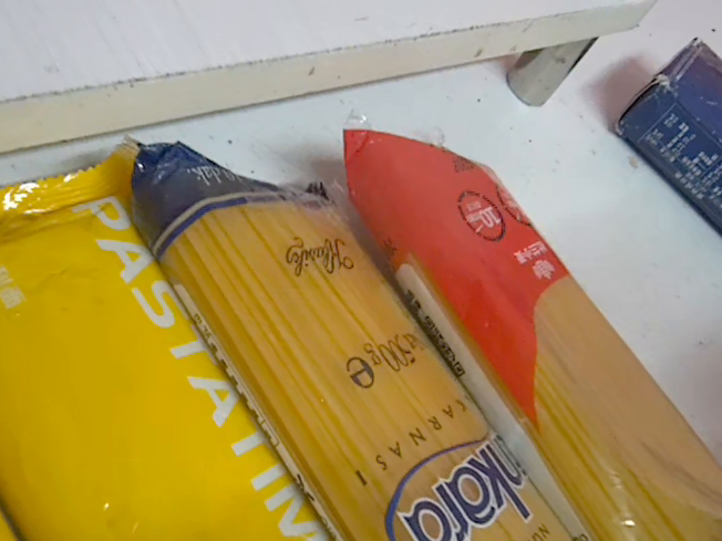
### Guess how far the surface at (x=480, y=261) is from the lens. [cm]
26.2 cm

### depth from camera for the surface at (x=691, y=164)
[cm]
39.9 cm

### How far off is the surface at (x=393, y=228) from whoever took this picture (cm)?
25.9 cm

### is the camera less than 10 cm away from the surface at (x=289, y=488)
No

### Which of these two is further from the camera: the surface at (x=11, y=80), the surface at (x=488, y=453)?
The surface at (x=488, y=453)

